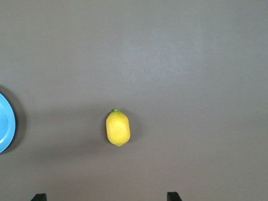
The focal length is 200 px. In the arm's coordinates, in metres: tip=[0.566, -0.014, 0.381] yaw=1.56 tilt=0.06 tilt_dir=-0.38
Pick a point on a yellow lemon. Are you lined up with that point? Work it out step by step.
Yellow lemon: at (118, 128)
Spot straight below the gripper: (118, 122)
Error right in the picture: about 0.000 m
Error up in the picture: about -0.013 m
Picture right, in the arm's axes = (cos(yaw), sin(yaw)) = (cos(1.56), sin(1.56)) = (0.011, 1.000)
Picture up, in the arm's axes = (-sin(yaw), cos(yaw)) = (-1.000, 0.011)
Move = error right * picture right + error up * picture up = 0.000 * (0.011, 1.000) + (-0.013) * (-1.000, 0.011) = (0.013, 0.000) m
New position = tip + move = (0.566, -0.014) + (0.013, 0.000) = (0.579, -0.014) m
Length of the move = sqrt(0.013^2 + 0.000^2) = 0.013 m
Lined up (within 0.02 m)? 0.013 < 0.02, so yes
